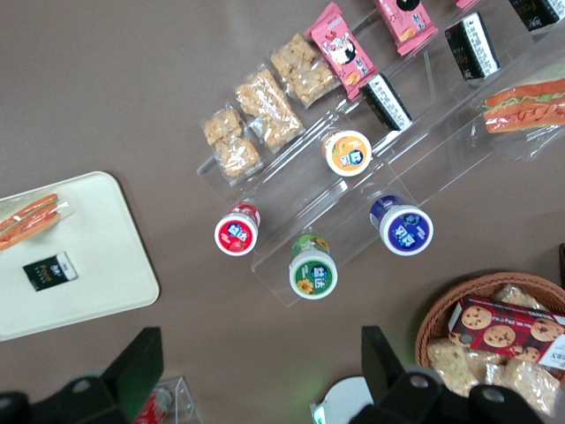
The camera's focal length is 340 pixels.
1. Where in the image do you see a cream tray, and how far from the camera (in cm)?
<98, 256>, 63.7 cm
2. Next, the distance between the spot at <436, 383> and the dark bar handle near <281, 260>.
dark bar handle not found
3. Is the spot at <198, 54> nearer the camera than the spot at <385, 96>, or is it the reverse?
the spot at <385, 96>
